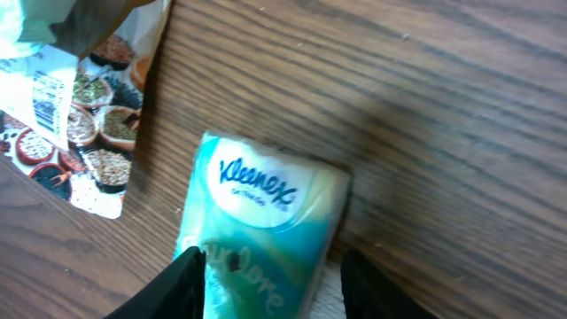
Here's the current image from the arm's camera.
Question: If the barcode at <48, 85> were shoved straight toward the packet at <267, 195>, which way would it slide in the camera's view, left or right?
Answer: right

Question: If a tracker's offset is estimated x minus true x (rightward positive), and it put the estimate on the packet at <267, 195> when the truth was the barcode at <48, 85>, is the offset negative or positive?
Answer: positive

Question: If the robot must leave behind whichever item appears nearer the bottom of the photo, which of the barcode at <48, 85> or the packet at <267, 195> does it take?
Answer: the barcode

